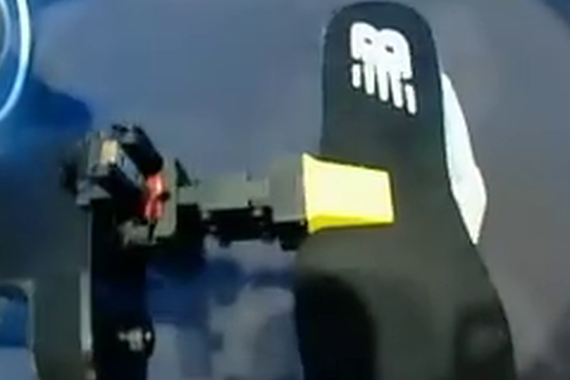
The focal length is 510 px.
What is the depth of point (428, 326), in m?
0.199
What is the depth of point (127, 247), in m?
0.190
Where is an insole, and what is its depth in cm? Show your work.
Position in the image: (409, 319)
Opposite edges: (294, 297), (476, 248)
Apparent size = sqrt((476 - 294)**2 + (297 - 248)**2) = 188 px
Actual size ~ 7.8 cm
Depth = focal length * actual size / apparent size = 510 * 7.8 / 188 = 21.2 cm
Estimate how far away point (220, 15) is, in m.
0.494
